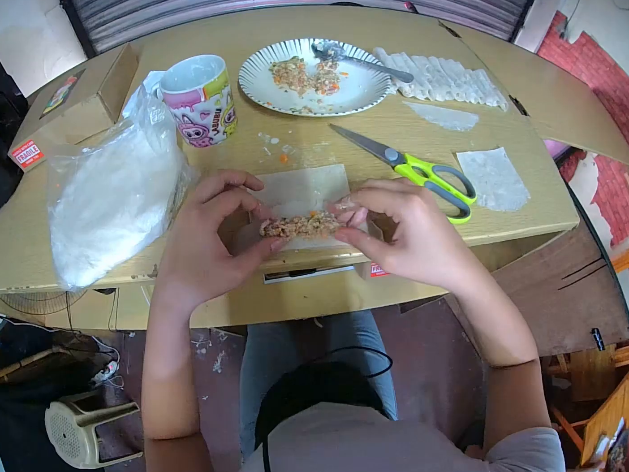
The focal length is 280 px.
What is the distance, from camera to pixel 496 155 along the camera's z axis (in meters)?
0.34

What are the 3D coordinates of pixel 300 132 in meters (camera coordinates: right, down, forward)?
(-0.018, -0.132, 0.333)

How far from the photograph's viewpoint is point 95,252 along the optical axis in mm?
234

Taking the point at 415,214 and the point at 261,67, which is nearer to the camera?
the point at 415,214

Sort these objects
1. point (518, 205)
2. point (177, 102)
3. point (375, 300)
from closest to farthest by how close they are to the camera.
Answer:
point (177, 102) → point (518, 205) → point (375, 300)

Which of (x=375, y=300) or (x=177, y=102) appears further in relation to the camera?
(x=375, y=300)

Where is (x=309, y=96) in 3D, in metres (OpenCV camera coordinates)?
(-0.006, -0.201, 0.359)

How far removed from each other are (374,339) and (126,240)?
0.60 m

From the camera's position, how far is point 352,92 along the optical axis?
372 millimetres

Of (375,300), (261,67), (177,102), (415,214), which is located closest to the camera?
(415,214)

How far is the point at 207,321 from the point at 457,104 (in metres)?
0.77

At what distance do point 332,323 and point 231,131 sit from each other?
0.54 meters

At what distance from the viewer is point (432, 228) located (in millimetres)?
208

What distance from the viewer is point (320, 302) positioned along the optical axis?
0.72m

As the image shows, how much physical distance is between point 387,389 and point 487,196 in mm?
469

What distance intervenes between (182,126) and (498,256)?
2.186ft

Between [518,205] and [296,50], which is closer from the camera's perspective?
[518,205]

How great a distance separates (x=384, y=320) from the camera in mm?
1144

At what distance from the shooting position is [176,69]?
26.1 centimetres

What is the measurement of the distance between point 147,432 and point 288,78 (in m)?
0.53

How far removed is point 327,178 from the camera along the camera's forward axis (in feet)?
1.00

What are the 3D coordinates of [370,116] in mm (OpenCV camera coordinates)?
(79, -168, 356)

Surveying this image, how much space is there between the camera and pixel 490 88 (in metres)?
0.40
